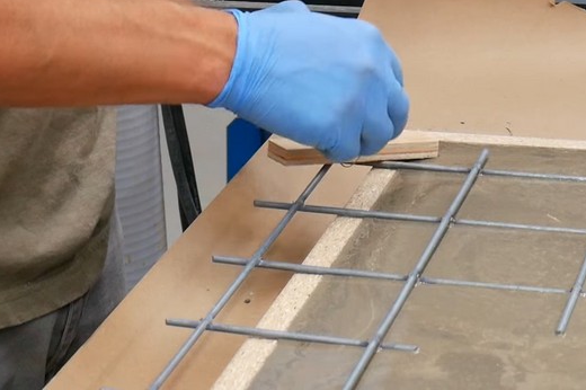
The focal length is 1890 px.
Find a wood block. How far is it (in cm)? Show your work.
Position in the image: (387, 153)
Edge pixels: (268, 153), (438, 149)
Span in the image = sqrt((438 - 268)^2 + (153 - 149)^2) = 170 px
True span: about 10.7 cm
Depth = focal length * true span / span in the image = 1890 * 10.7 / 170 = 119.0 cm
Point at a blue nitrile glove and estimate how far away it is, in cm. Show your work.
Position in the image: (316, 79)
Edge pixels: (237, 47), (405, 118)
Span in the image = sqrt((405 - 237)^2 + (118 - 47)^2) = 182 px
True span: about 10.9 cm
Depth = focal length * true span / span in the image = 1890 * 10.9 / 182 = 113.2 cm
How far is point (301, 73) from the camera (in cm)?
112.6
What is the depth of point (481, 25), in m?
1.341
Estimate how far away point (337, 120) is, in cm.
112.1
